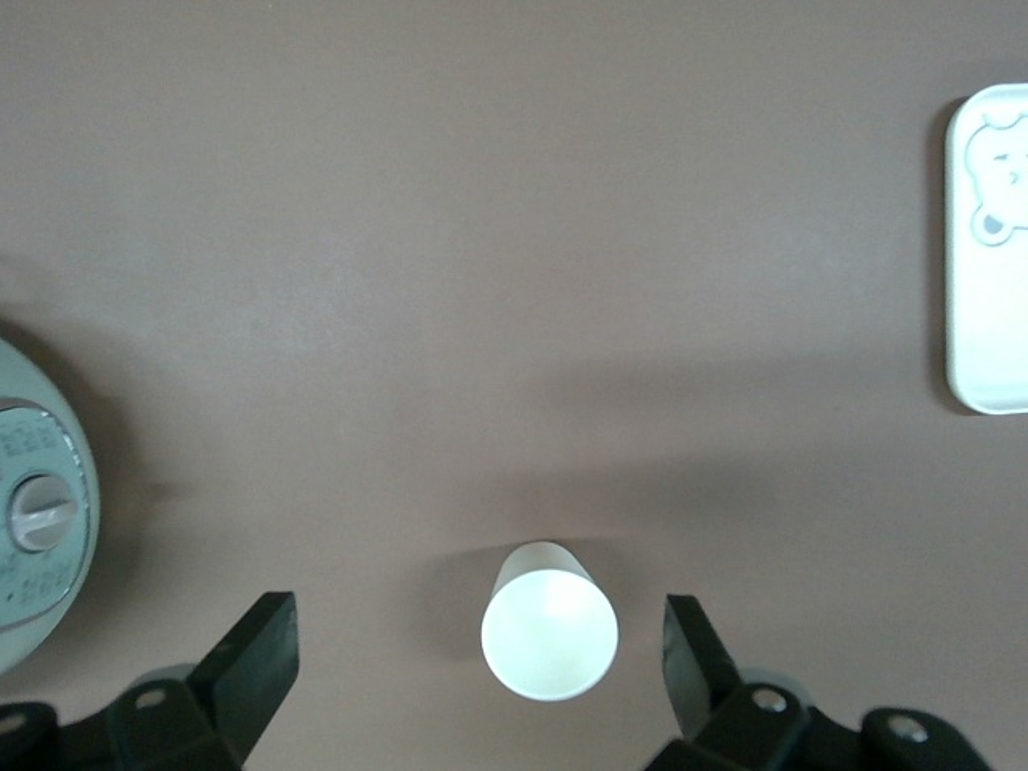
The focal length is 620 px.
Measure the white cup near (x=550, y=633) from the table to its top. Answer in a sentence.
It stands 9.2 centimeters high.
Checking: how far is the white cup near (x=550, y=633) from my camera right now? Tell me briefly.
34.4 centimeters, roughly.
